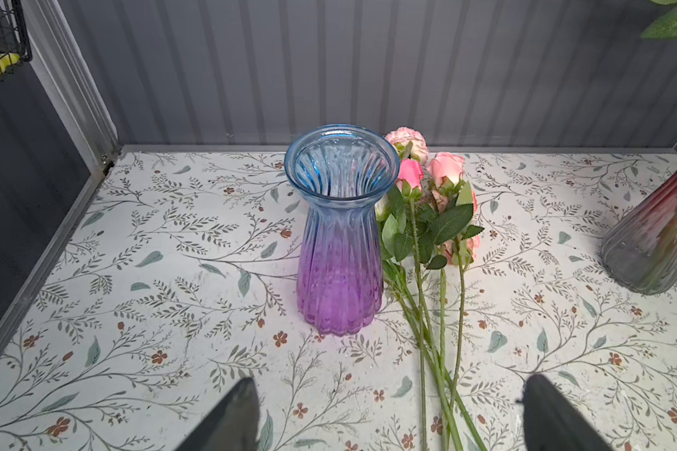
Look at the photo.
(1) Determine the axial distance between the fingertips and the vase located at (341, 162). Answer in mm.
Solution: 272 millimetres.
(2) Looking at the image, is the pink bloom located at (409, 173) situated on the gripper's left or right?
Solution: Right.
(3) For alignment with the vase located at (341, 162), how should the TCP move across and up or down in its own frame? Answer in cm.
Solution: 4 centimetres left and 5 centimetres down.
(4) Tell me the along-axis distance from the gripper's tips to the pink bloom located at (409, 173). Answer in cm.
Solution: 42 centimetres.
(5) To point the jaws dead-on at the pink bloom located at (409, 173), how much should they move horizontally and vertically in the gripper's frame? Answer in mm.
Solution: 34 millimetres right and 131 millimetres down.
